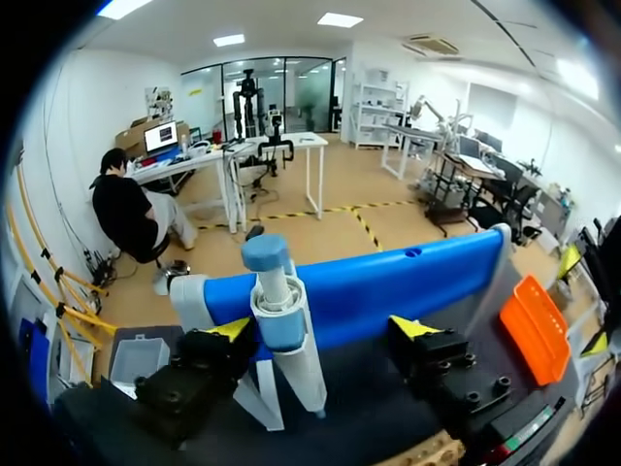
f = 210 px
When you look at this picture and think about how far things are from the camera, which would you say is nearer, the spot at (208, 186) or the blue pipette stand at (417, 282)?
the blue pipette stand at (417, 282)
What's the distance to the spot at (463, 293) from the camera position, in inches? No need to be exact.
around 6 inches
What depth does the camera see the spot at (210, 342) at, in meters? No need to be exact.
around 0.07 meters
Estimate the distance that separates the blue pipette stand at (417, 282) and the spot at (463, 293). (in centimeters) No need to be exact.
around 8 centimeters
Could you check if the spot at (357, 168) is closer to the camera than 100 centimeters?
no
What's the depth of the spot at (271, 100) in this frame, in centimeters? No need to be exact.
around 418 centimeters
